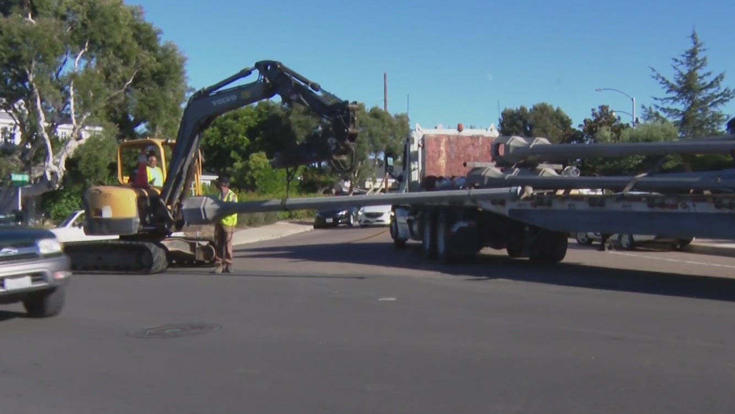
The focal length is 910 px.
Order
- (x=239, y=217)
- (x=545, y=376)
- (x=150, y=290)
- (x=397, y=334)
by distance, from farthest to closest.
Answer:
(x=239, y=217) → (x=150, y=290) → (x=397, y=334) → (x=545, y=376)

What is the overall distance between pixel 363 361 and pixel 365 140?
51.6 metres

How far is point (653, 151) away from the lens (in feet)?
50.5

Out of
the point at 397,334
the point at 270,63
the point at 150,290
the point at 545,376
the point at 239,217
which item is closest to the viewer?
the point at 545,376

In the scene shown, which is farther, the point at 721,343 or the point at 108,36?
the point at 108,36

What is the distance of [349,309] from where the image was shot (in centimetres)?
1228

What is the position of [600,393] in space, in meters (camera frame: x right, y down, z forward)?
(1.89, 1.51, 7.28)

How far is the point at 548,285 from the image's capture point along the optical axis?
14639mm

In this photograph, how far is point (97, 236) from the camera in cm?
1940

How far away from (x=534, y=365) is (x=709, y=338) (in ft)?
7.91

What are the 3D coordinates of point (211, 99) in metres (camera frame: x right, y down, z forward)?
(-3.09, -2.14, 18.28)

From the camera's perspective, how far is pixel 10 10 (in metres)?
36.6

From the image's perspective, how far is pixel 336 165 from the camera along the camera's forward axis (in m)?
16.8

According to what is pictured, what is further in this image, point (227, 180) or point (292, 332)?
point (227, 180)

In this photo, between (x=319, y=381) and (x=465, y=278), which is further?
(x=465, y=278)

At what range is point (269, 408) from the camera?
7128 mm

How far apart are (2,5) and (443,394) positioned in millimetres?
34415

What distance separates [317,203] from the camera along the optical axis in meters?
18.0

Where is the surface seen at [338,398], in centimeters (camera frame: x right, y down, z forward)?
(-23, 155, 736)

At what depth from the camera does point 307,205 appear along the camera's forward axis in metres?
17.7

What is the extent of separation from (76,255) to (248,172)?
1364 inches

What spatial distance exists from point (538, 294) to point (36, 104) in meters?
28.2

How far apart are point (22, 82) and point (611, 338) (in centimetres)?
3198
